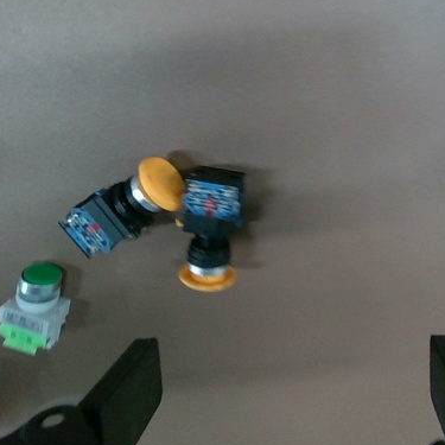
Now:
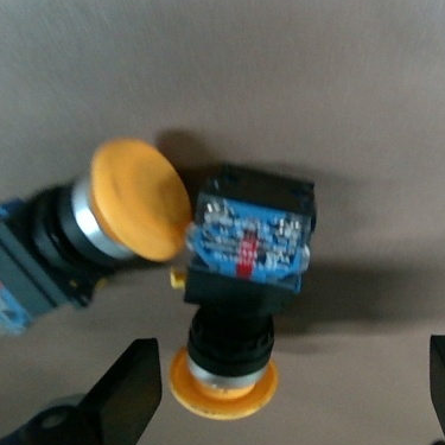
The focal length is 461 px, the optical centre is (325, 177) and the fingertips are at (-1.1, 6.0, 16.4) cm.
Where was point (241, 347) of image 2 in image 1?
[212, 253]
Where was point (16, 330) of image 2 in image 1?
[105, 251]
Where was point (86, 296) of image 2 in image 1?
[137, 232]
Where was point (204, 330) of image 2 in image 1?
[194, 246]
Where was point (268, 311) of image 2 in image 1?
[223, 234]
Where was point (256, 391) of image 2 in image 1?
[223, 277]
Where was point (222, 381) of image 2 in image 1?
[204, 271]
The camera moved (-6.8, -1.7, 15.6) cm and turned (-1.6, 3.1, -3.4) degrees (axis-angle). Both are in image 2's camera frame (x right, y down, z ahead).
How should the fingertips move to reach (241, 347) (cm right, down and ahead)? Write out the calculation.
In image 1: (212, 253)
Lens distortion: small
Corrected for the turn = (212, 253) rotated by (1.6, -3.1, 3.4) degrees = (182, 233)
Shift in y = 233 − 347 = -114 px
Pixels from centre = 233 − 177 = 56 px
Depth = (focal length × move down − pixels from centre × move ahead) / shift = (461 × (-1.7) − 56 × 15.6) / (-114) = (-783.7 − 873.6) / (-114) = -1657.3 / (-114) = 14.5 cm
Right of the camera = (x − centre x) × depth / focal length = (241 − 325) × 14.5 / 461 = -2.6 cm
Down from the camera = (y − centre y) × depth / focal length = (347 − 177) × 14.5 / 461 = 5.3 cm
From the fingertips = (right, down, depth) − fingertips = (-2.6, 5.3, 14.5) − (-1.1, 6.0, 16.4) = (-1.5, -0.7, -1.9) cm
Would closing now pinch that exact spot? yes
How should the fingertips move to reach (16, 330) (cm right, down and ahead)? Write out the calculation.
In image 1: (105, 251)
Lens distortion: small
Corrected for the turn = (105, 251) rotated by (1.6, -3.1, 3.4) degrees = (71, 226)
Shift in y = 226 − 330 = -104 px
Pixels from centre = 226 − 177 = 49 px
Depth = (focal length × move down − pixels from centre × move ahead) / shift = (461 × (-1.7) − 49 × 15.6) / (-104) = (-783.7 − 764.4) / (-104) = -1548.1 / (-104) = 14.9 cm
Right of the camera = (x − centre x) × depth / focal length = (16 − 325) × 14.9 / 461 = -10.0 cm
Down from the camera = (y − centre y) × depth / focal length = (330 − 177) × 14.9 / 461 = 4.9 cm
From the fingertips = (right, down, depth) − fingertips = (-10.0, 4.9, 14.9) − (-1.1, 6.0, 16.4) = (-8.9, -1.1, -1.5) cm
Would closing now pinch that exact spot? no
